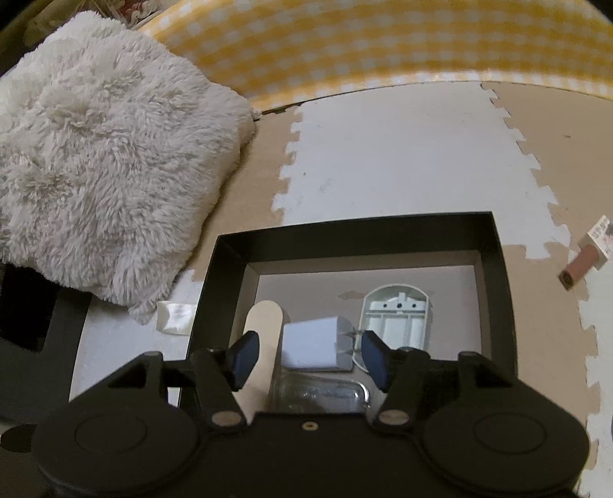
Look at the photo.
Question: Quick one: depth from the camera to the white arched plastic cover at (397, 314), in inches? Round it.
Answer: Estimated at 8 inches.

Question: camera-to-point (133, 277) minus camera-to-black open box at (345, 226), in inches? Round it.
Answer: 3 inches behind.

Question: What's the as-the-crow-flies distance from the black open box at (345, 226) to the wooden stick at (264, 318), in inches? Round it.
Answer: Straight line: 4 inches.

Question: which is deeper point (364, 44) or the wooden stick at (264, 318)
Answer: Point (364, 44) is farther.

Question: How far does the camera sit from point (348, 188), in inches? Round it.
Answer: Roughly 11 inches from the viewpoint.

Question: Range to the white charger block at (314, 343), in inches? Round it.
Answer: It's 8 inches away.

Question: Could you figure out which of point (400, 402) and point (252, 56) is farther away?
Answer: Point (252, 56) is deeper.

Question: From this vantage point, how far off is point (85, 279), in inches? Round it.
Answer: Point (85, 279) sits about 9 inches away.

